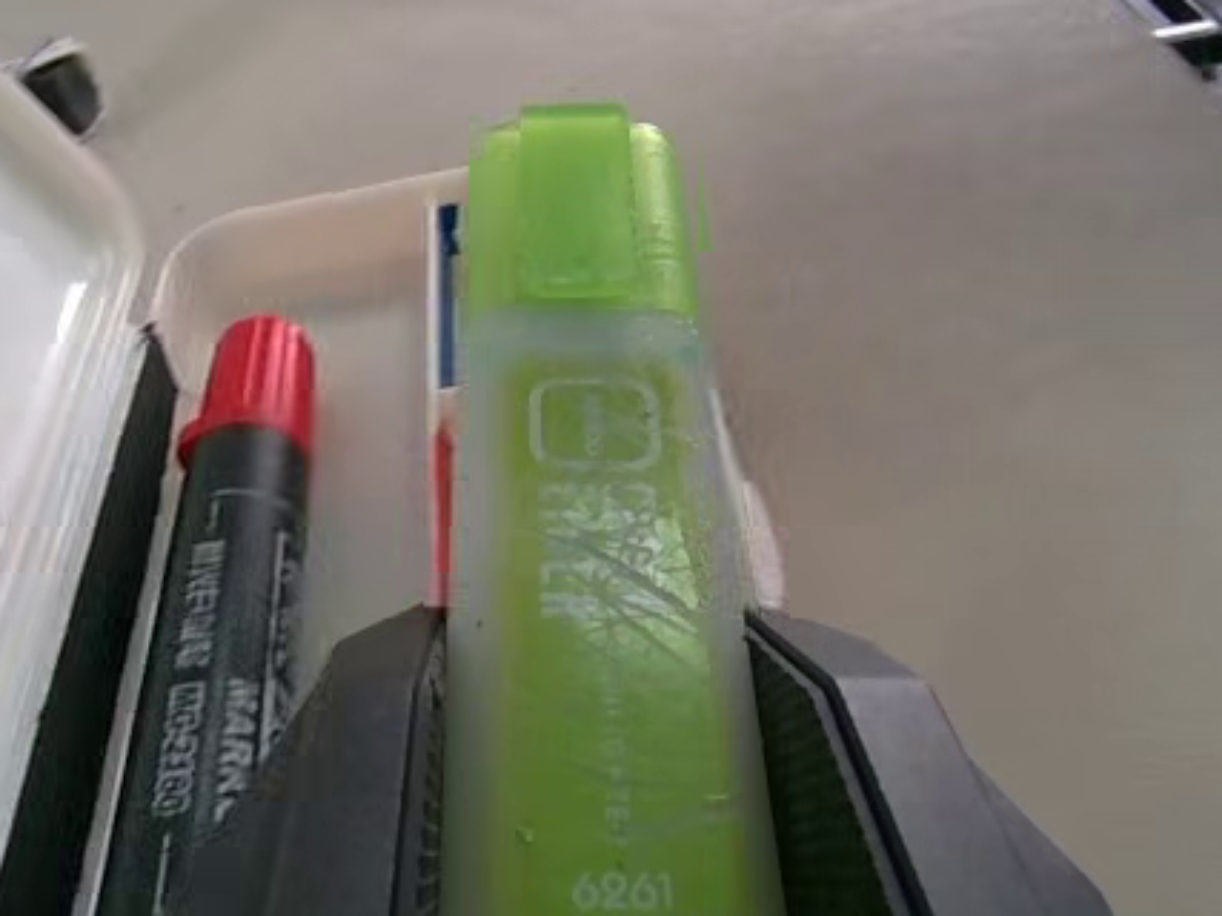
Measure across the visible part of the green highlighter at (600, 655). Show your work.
Real size: about 2.3 cm
Edge pixels: (450, 655), (742, 655)
Size in the image = 742 - 450 = 292 px
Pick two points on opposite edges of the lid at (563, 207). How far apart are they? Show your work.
Real size: about 2.3 cm
Edge pixels: (471, 205), (682, 211)
Size in the image = sqrt((682 - 471)^2 + (211 - 205)^2) = 211 px
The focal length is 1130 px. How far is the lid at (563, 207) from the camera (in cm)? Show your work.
Distance = focal length * real size / size in the image = 1130 * 2.3 / 211 = 12.3 cm
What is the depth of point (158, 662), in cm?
14.6
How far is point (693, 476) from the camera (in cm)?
9.8
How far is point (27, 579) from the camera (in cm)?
14.9
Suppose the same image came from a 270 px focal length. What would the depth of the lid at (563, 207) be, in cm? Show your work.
Distance = focal length * real size / size in the image = 270 * 2.3 / 211 = 2.9 cm
